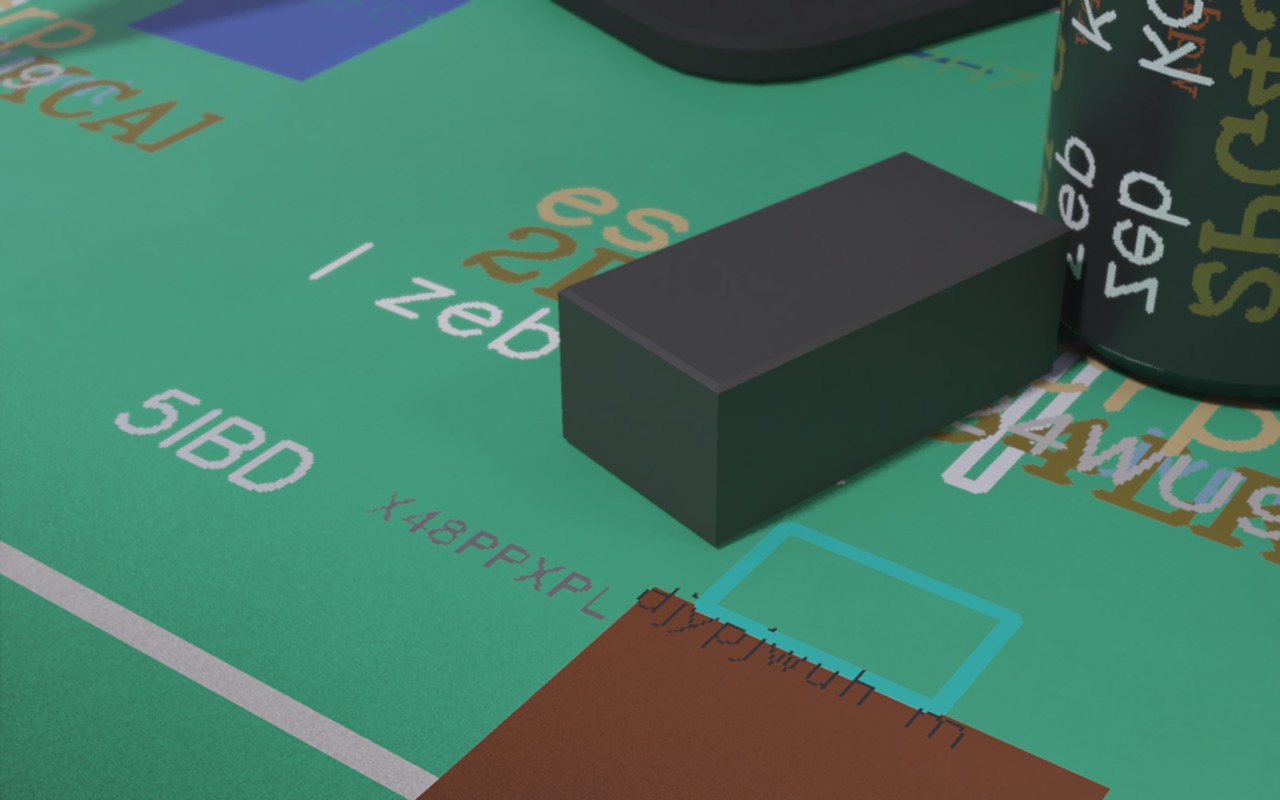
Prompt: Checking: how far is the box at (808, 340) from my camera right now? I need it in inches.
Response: 9.7

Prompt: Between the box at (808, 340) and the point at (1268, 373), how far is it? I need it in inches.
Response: 2.9

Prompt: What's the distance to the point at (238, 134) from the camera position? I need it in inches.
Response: 14.2

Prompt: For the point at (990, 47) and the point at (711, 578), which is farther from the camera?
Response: point at (990, 47)

